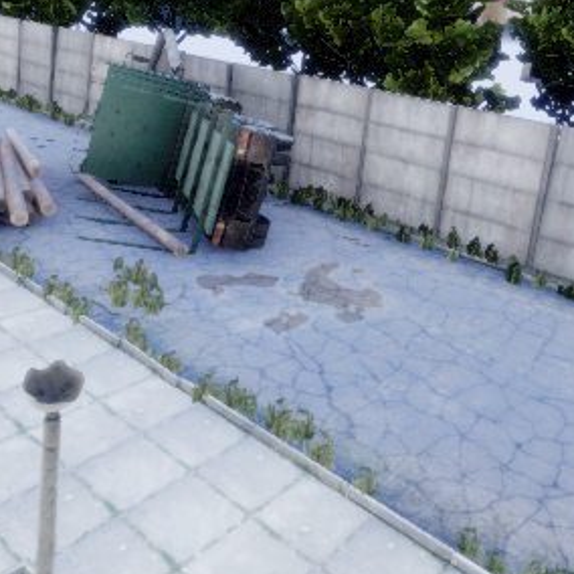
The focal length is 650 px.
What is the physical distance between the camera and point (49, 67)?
29.0 m

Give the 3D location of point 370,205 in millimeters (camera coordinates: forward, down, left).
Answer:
(18928, -2516, -2523)

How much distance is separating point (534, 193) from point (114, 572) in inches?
492

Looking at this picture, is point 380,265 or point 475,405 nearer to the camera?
point 475,405

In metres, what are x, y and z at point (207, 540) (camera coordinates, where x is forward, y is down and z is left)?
(7.74, 2.55, 0.78)

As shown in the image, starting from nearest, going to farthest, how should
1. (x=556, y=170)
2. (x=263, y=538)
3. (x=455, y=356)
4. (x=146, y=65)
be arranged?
(x=263, y=538) → (x=455, y=356) → (x=556, y=170) → (x=146, y=65)

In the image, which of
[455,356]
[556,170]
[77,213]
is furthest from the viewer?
[77,213]

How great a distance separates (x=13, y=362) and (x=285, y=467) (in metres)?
4.52

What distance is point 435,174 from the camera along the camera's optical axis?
1731cm

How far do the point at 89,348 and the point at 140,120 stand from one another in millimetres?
9477

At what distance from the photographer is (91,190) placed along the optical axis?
17657 mm

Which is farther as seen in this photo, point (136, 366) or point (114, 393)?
point (136, 366)

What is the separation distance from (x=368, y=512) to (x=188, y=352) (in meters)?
4.20

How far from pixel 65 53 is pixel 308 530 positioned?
26.1 metres

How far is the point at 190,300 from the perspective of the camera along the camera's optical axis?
1296cm

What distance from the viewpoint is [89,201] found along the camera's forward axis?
55.0 ft

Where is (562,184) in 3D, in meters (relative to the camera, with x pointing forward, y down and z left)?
(15.22, -2.54, -6.84)

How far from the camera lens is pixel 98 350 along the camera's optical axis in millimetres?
11029

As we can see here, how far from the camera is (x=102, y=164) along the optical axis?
1878 cm

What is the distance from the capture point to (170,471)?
341 inches

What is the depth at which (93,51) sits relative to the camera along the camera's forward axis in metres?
26.7

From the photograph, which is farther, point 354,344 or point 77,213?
point 77,213

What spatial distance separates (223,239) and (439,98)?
8.32m
